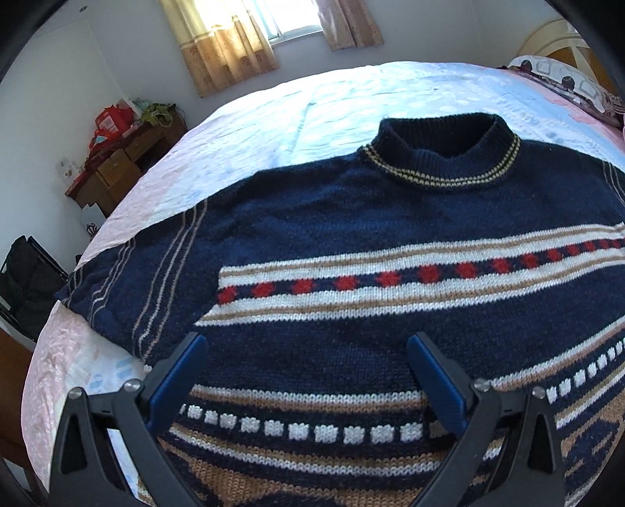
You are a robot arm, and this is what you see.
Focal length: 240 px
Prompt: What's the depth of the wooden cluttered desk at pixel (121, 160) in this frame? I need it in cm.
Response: 121.4

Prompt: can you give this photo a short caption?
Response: a patterned navy sweater laid out on a bed in front of a robot gripper.

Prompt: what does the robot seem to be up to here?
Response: it looks like it's about to fold or pick up the piece of clothing spread out in front of it.

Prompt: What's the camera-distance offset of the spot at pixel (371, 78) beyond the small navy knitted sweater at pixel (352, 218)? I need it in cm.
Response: 32.7

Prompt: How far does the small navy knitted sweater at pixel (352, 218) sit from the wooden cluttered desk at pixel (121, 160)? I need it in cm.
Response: 185.0

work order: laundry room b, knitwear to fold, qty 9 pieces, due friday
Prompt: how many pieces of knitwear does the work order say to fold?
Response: 9 pieces

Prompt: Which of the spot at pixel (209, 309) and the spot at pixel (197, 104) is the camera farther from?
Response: spot at pixel (197, 104)

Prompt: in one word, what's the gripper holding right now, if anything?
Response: nothing

